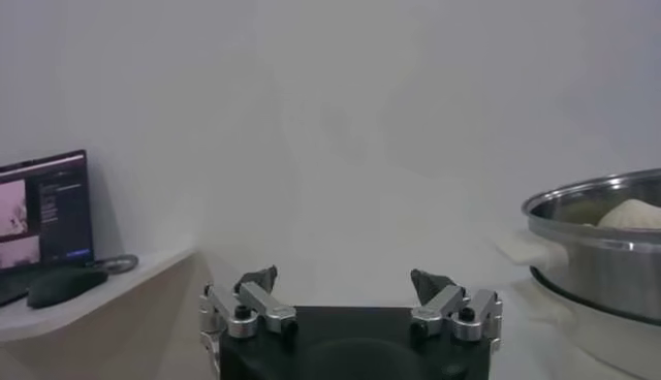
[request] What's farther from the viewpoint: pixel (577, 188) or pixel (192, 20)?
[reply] Pixel (192, 20)
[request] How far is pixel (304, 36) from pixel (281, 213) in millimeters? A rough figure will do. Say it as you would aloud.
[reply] Three hundred sixty-six millimetres
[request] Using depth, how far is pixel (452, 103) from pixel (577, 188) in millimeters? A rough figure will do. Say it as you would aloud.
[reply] Two hundred eighty-five millimetres
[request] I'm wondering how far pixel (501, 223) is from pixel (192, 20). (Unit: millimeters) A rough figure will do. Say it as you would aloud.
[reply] Seven hundred sixty millimetres
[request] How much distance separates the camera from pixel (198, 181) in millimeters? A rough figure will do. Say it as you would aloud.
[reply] Seven hundred forty-six millimetres
